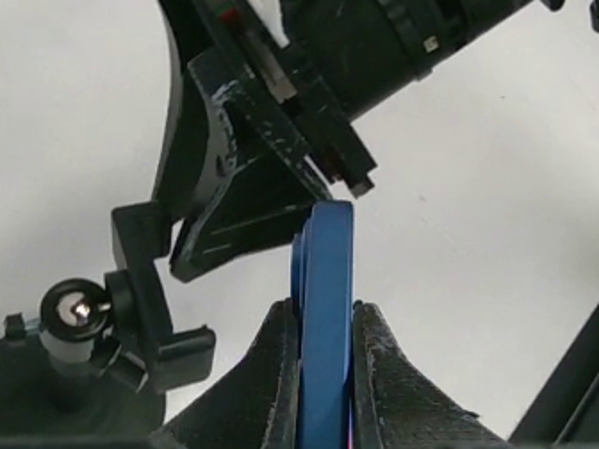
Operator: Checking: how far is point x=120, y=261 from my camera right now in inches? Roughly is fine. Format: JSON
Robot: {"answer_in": 11}
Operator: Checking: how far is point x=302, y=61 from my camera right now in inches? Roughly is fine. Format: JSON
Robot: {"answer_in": 9}
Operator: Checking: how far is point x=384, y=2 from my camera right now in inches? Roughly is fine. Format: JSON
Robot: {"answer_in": 10}
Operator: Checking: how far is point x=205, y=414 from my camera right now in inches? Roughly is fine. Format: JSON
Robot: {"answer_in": 3}
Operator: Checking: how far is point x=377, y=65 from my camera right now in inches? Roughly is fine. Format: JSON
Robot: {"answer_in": 10}
